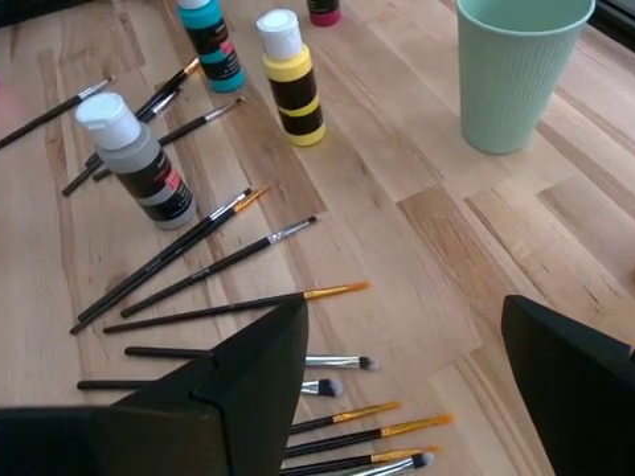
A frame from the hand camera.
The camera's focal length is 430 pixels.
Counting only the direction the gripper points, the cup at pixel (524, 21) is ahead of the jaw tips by 0.240 m.
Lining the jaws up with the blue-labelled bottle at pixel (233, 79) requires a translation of 0.141 m to the left and 0.053 m up.
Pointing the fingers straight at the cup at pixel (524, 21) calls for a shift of 0.096 m to the right and 0.093 m up.
